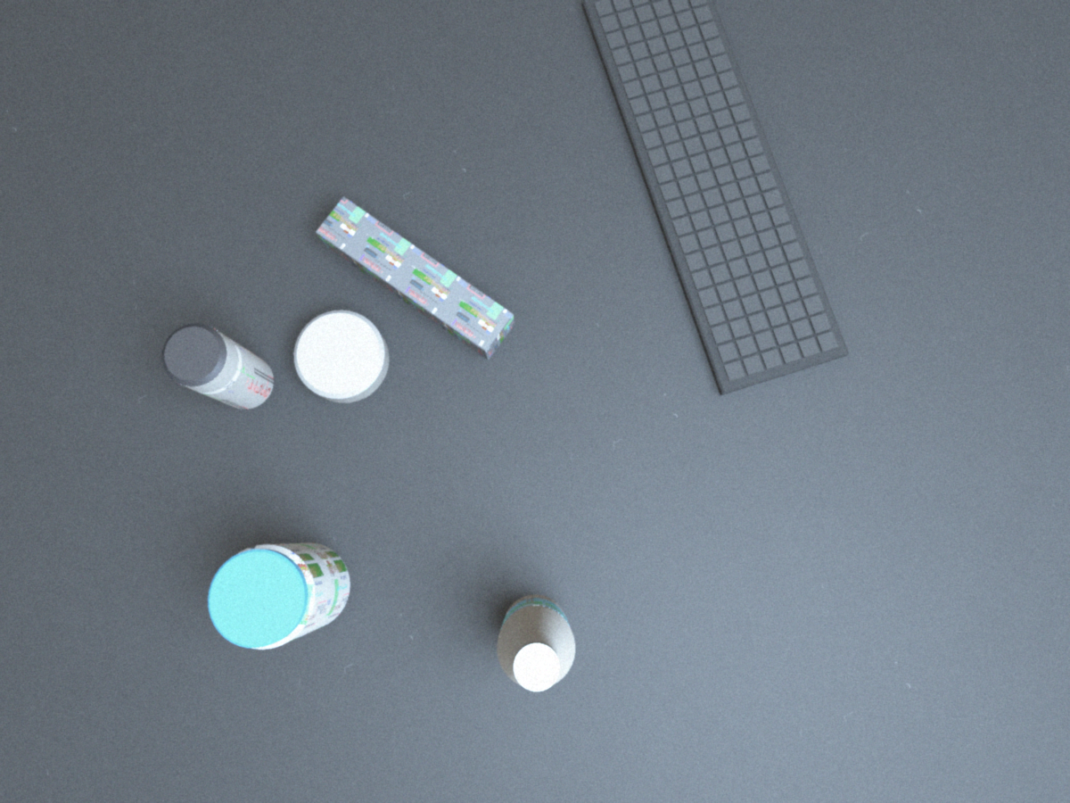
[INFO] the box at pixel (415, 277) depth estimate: 780 mm
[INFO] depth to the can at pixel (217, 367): 674 mm
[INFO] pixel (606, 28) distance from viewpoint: 849 mm
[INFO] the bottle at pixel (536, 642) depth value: 550 mm
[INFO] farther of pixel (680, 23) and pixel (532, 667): pixel (680, 23)
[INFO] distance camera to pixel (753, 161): 826 mm
